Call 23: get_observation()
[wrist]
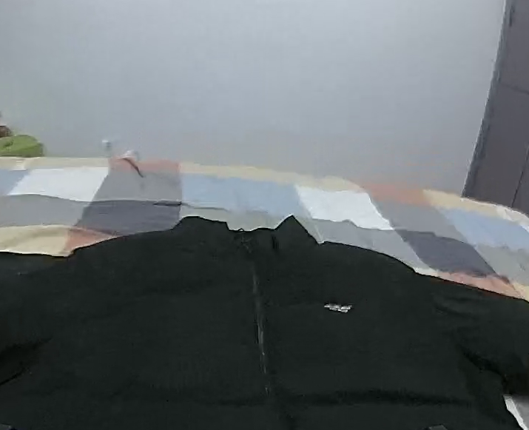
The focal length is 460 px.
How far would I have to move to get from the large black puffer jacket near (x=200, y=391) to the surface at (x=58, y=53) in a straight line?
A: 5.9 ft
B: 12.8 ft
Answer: A
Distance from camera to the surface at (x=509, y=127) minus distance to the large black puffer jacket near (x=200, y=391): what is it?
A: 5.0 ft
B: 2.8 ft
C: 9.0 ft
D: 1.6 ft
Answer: A
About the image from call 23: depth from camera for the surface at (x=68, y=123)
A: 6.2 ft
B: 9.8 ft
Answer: A
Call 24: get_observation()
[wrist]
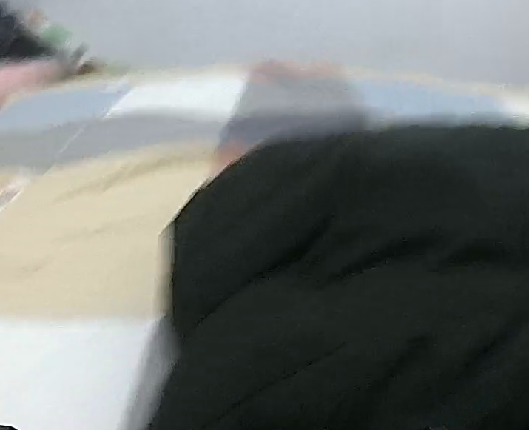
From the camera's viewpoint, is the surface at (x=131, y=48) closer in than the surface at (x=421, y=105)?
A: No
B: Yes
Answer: A
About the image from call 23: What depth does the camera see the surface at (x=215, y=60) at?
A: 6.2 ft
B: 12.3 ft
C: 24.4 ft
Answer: A
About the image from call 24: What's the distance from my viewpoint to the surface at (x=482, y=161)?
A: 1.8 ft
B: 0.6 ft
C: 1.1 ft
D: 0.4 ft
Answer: B
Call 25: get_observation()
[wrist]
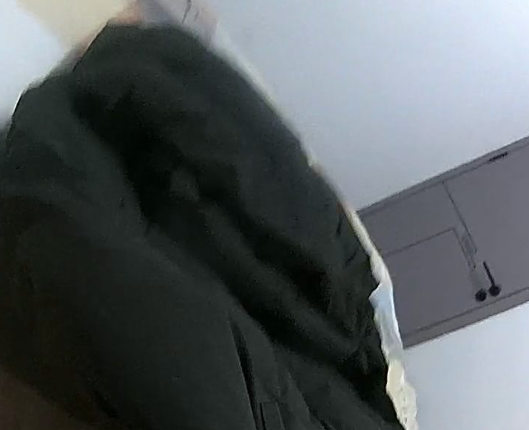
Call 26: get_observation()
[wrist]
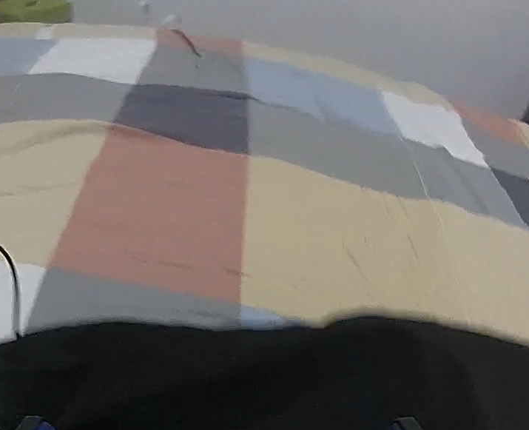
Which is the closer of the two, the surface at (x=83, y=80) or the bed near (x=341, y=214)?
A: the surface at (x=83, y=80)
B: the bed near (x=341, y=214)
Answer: B
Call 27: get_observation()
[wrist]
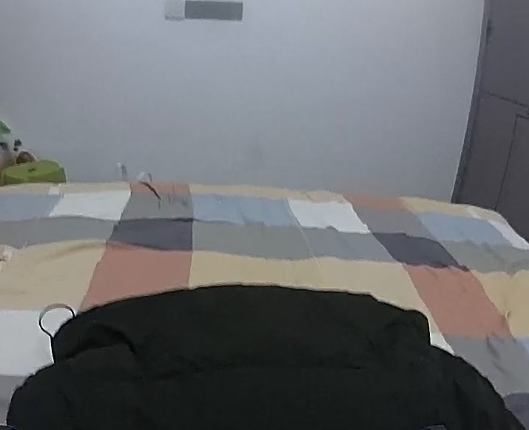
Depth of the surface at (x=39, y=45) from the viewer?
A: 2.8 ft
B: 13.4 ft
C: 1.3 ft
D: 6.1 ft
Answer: D
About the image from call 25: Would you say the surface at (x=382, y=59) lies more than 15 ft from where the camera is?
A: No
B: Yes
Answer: A
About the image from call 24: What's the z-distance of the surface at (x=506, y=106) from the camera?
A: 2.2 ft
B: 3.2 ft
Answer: A
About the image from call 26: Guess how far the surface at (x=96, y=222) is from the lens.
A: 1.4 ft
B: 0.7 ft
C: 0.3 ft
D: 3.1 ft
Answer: A
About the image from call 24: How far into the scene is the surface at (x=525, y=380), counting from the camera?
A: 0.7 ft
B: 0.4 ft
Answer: B
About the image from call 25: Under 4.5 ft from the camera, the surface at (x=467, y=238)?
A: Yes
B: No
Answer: B
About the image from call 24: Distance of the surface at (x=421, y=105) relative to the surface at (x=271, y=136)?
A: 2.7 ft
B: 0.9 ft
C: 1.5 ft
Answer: B
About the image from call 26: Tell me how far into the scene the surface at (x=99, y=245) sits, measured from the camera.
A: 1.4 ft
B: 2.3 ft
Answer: A
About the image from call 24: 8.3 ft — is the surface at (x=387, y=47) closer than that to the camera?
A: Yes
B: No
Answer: A
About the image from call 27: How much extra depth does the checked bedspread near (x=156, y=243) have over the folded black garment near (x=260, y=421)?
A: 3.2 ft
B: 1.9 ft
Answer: B
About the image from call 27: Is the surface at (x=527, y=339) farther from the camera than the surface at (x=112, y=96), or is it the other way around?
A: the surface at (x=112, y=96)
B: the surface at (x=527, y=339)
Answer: A
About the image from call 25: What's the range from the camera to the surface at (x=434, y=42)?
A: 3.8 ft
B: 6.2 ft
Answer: B
